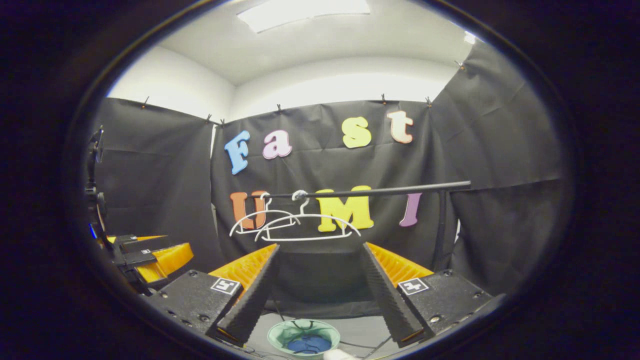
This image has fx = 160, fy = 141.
depth at pixel (x=243, y=80): 1.628 m
Distance (pixel (x=243, y=80), pixel (x=387, y=286)): 2.583 m
farther-by pixel (x=303, y=74) vs pixel (x=289, y=142): 0.475 m
